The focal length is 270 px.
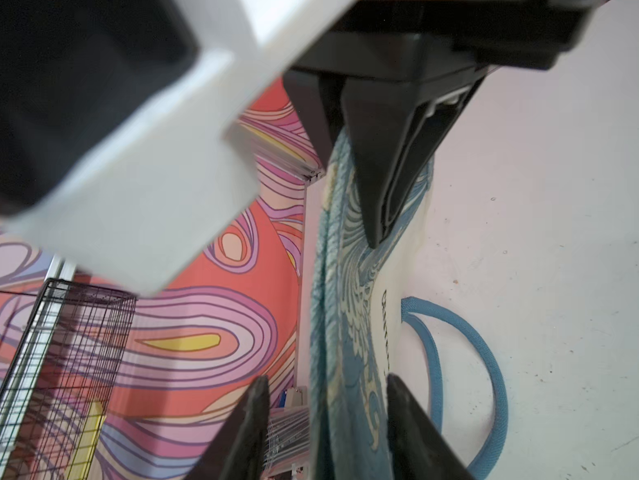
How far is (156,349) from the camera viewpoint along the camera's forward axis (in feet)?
1.668

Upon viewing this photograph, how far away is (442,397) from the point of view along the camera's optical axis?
0.390 m

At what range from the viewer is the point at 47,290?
0.393 meters

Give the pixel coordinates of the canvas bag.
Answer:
(355, 327)

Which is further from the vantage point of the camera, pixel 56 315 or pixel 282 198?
pixel 282 198

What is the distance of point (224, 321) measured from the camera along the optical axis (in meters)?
0.594

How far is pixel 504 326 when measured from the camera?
356 millimetres

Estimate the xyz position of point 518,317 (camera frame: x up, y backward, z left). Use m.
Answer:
(-0.093, -0.348, -0.255)

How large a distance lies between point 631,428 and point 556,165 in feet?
0.915

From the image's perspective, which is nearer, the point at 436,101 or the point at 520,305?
the point at 436,101

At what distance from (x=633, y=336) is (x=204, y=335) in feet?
2.065

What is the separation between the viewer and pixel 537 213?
359 millimetres

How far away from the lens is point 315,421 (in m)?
0.077

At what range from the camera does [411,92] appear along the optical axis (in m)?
0.074

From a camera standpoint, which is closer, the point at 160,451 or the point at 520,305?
the point at 520,305

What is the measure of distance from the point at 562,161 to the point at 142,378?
2.347 ft

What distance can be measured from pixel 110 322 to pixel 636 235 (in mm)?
729

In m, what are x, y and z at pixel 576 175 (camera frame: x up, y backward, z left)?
(0.076, -0.337, -0.323)
